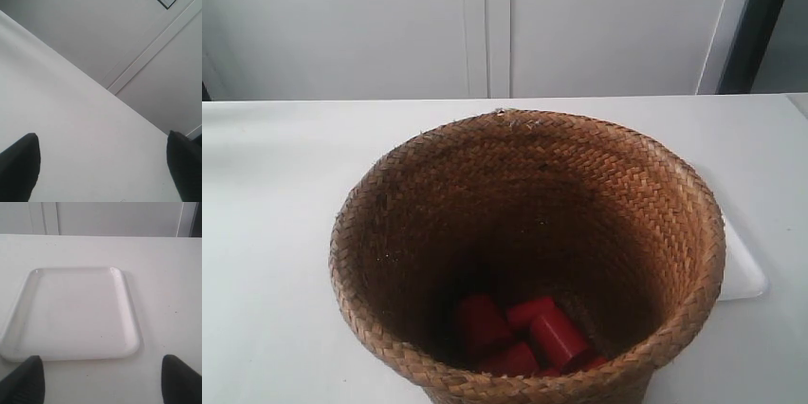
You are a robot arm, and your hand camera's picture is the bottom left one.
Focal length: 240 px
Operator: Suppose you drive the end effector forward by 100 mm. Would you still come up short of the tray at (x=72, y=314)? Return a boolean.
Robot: True
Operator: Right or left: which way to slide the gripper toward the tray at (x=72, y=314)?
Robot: left
